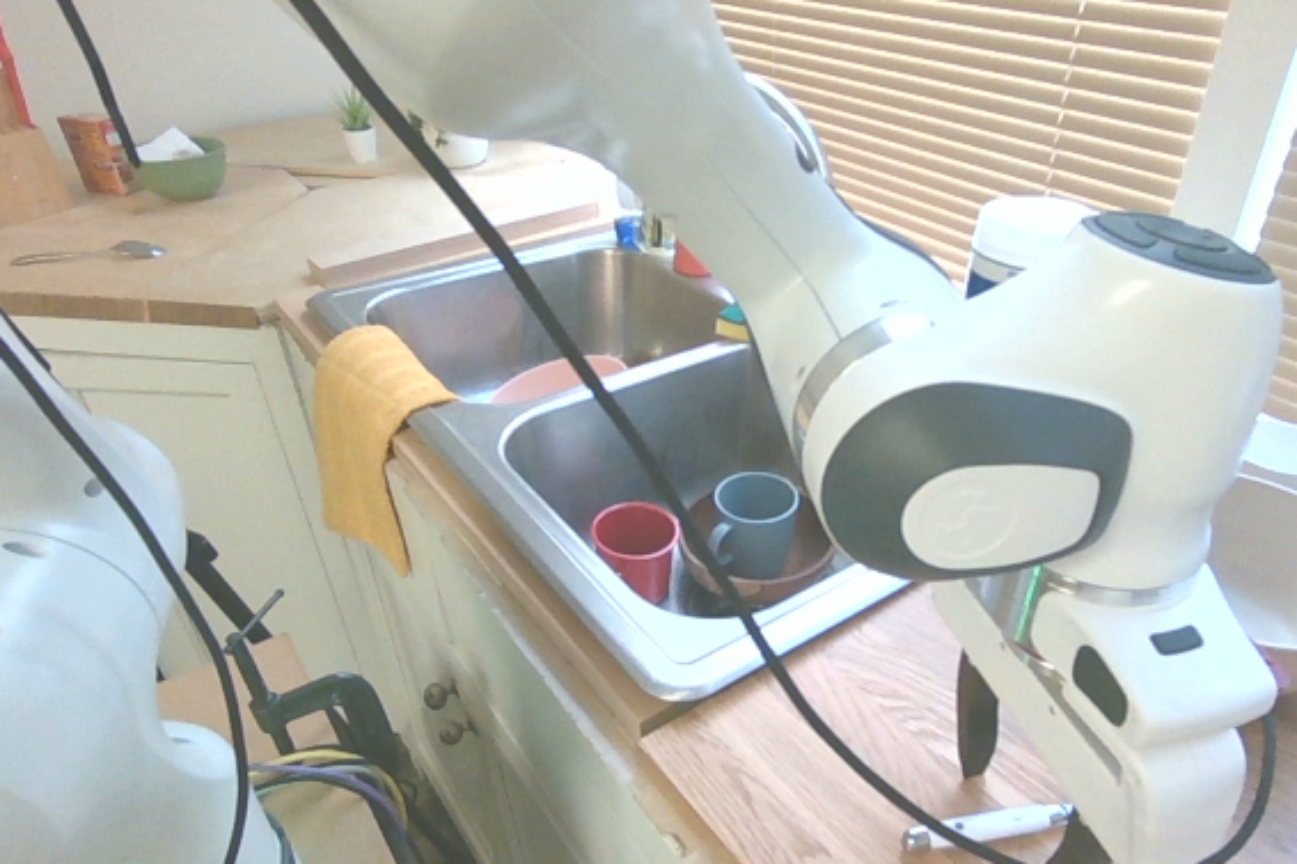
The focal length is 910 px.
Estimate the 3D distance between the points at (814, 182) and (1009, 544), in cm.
16.8
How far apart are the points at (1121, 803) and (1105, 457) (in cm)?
16.6
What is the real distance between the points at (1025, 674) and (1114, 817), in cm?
7.6
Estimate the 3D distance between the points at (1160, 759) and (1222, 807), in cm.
3.7
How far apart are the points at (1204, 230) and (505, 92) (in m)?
0.248
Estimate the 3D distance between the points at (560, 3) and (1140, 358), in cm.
21.4
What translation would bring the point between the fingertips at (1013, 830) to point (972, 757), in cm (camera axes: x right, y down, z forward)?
-1.8, -3.6, 2.0
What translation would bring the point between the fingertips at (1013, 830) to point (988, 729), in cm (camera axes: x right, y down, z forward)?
-1.2, -5.5, 0.9
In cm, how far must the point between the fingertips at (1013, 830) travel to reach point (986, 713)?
6.9
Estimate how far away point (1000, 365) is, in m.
0.306
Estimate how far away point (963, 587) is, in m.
0.491
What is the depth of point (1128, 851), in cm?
38.1
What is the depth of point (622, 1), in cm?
22.6
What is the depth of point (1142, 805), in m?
0.359
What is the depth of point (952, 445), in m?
0.297
